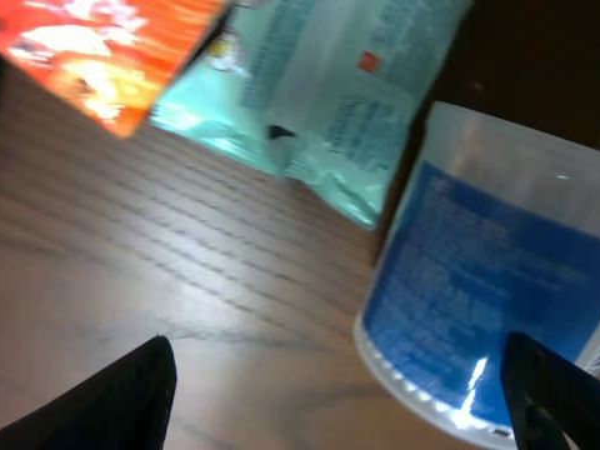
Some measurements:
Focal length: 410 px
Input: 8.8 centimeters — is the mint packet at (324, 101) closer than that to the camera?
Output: No
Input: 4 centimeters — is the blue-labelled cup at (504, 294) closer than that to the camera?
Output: No
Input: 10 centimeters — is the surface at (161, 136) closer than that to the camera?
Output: No
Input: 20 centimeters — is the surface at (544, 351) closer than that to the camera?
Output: Yes
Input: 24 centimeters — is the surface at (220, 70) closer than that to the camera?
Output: Yes
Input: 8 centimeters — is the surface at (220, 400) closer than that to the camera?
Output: No
